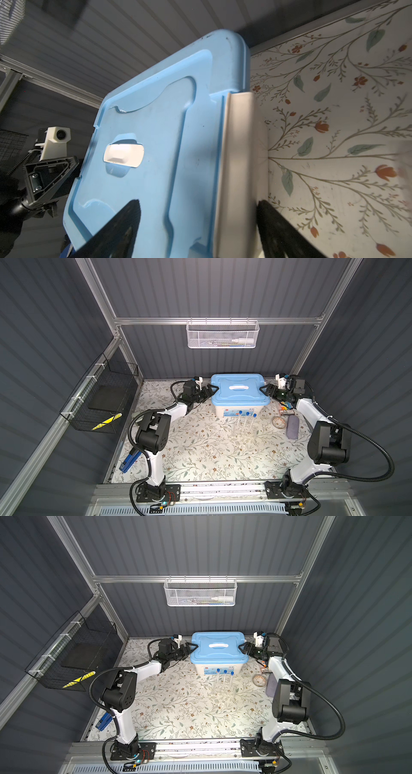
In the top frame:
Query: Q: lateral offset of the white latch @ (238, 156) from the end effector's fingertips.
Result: 2.7 cm right.
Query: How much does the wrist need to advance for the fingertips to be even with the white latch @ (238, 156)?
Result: About 1.2 cm.
